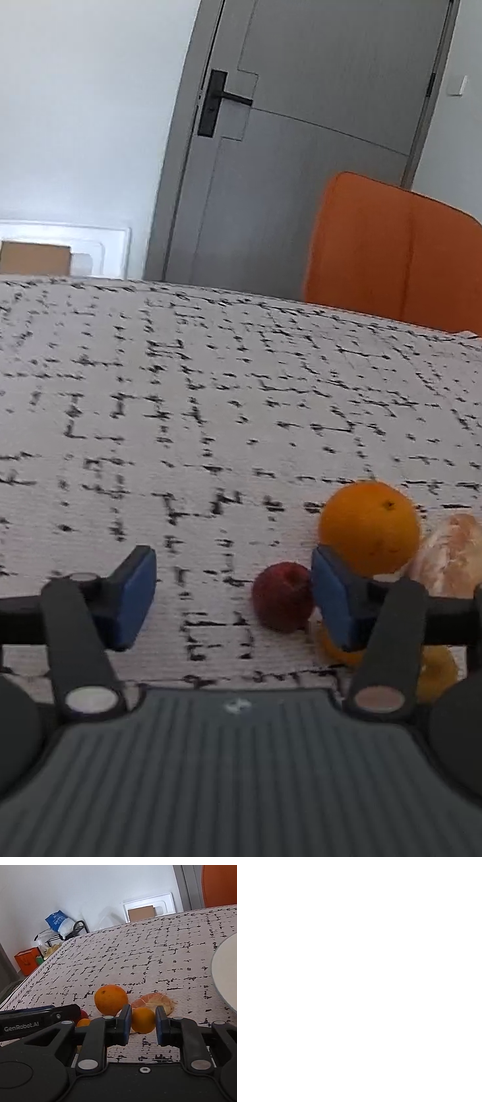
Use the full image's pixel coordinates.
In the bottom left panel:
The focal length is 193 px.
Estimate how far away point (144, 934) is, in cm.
42.6
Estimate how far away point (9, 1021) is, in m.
0.130
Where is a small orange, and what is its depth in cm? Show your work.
Pixel: (143, 1021)
Opposite edges: (143, 1034), (143, 1007)
Size in the image = 1034 - 1007 = 27 px
Physical size ≈ 1.8 cm
Distance from the camera = focal length * physical size / size in the image = 193 * 1.8 / 27 = 12.9 cm
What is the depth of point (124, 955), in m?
0.362
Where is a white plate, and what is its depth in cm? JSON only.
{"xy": [229, 958], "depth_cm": 22.3}
